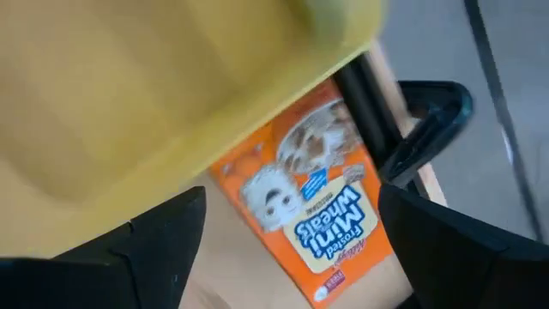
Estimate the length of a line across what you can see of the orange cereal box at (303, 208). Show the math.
Physical size ≈ 7.2 cm
Edges: (262, 240), (370, 158)
Apparent size = √((370 - 262)² + (240 - 158)²) = 136 px
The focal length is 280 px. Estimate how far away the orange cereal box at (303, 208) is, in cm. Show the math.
Distance = focal length × physical size / apparent size = 280 × 7.2 / 136 = 14.8 cm
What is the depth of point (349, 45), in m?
0.112
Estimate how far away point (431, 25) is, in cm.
112.9
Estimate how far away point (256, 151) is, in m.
0.129
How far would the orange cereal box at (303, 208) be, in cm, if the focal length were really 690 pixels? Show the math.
Distance = focal length × physical size / apparent size = 690 × 7.2 / 136 = 36.5 cm
